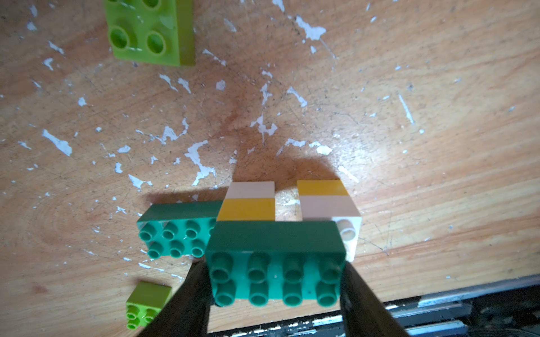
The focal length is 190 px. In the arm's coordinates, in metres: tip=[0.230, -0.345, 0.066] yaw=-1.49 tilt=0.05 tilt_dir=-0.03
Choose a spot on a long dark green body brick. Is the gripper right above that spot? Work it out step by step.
Long dark green body brick: at (270, 260)
Going straight down, the gripper lands at: (273, 270)
Error right in the image ≈ -0.001 m
Error up in the image ≈ 0.015 m
Image right, in the arm's axes = (cos(yaw), sin(yaw)) = (cos(-1.49), sin(-1.49)) = (0.081, -0.997)
Image up, in the arm's axes = (-sin(yaw), cos(yaw)) = (0.997, 0.081)
Move = error right × image right + error up × image up = -0.001 × (0.081, -0.997) + 0.015 × (0.997, 0.081) = (0.015, 0.002) m
Goal = tip + move = (0.230, -0.345) + (0.015, 0.002) = (0.245, -0.343) m
Distance to move = √(0.015² + 0.002²) = 0.015 m
Lined up (within 0.02 m)? 0.015 < 0.02, so yes
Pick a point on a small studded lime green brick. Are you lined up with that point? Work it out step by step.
Small studded lime green brick: at (149, 298)
Going straight down, the gripper lands at: (273, 270)
Error right in the image ≈ -0.115 m
Error up in the image ≈ -0.091 m
Image right, in the arm's axes = (cos(yaw), sin(yaw)) = (cos(-1.49), sin(-1.49)) = (0.081, -0.997)
Image up, in the arm's axes = (-sin(yaw), cos(yaw)) = (0.997, 0.081)
Move = error right × image right + error up × image up = -0.115 × (0.081, -0.997) + (-0.091) × (0.997, 0.081) = (-0.100, 0.107) m
Goal = tip + move = (0.230, -0.345) + (-0.100, 0.107) = (0.130, -0.238) m
Distance to move = √((-0.100)² + 0.107²) = 0.146 m
Lined up (within 0.02 m)? 0.146 ≥ 0.02, so no
